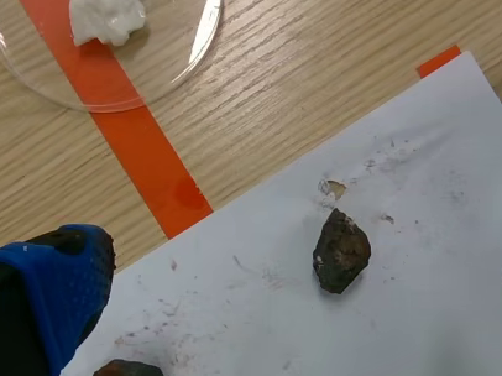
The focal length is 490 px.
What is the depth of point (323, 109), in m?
0.19
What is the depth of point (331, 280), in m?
0.17
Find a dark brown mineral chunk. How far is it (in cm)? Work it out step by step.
Location: (343, 250)
Edges: (317, 274), (359, 227)
Size in the image = √((359 - 317)² + (274 - 227)²) = 63 px
Physical size ≈ 2.2 cm
Distance = focal length × physical size / size in the image = 490 × 2.2 / 63 = 17.1 cm
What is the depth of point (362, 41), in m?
0.19
